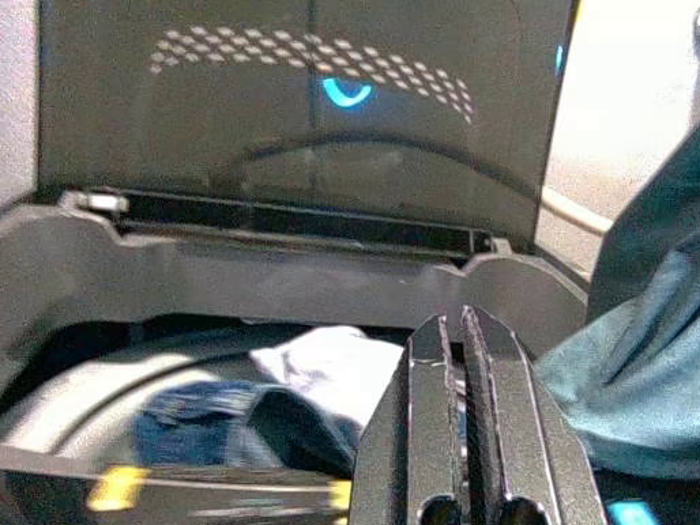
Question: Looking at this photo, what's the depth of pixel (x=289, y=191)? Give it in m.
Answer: roughly 0.499 meters

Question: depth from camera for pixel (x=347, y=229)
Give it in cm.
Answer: roughly 48.5 centimeters

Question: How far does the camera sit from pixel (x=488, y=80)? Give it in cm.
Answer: roughly 48.2 centimeters

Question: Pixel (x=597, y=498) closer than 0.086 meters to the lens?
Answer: yes

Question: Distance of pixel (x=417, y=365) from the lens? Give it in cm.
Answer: roughly 8.9 centimeters

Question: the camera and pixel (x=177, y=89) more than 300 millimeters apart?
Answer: yes

